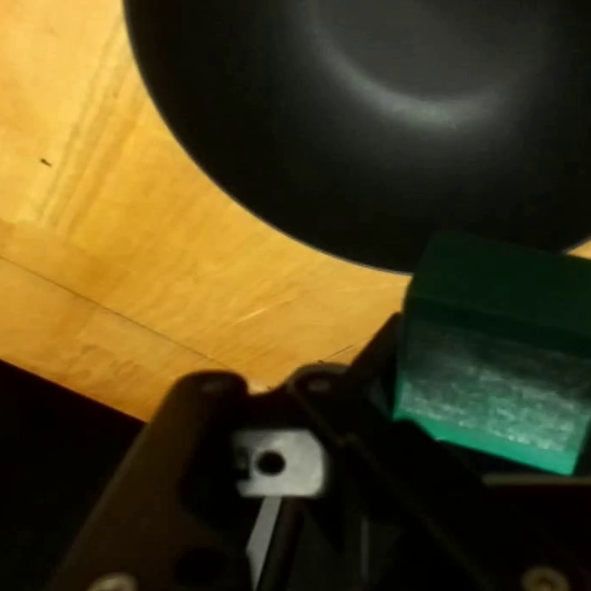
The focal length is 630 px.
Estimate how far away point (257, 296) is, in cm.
46.4
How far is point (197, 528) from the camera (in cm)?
8.3
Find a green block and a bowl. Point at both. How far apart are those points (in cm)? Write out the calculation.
Green block: at (511, 339), depth ≈ 12.2 cm
Bowl: at (351, 168), depth ≈ 28.4 cm
Offset in the image plane ≈ 8.1 cm
Depth offset = 28.4 - 12.2 = 16.2 cm
Total distance = sqrt(offset in the image plane^2 + depth offset^2) = sqrt(8.1^2 + 16.2^2) = 18.1 cm
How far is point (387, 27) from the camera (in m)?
0.26
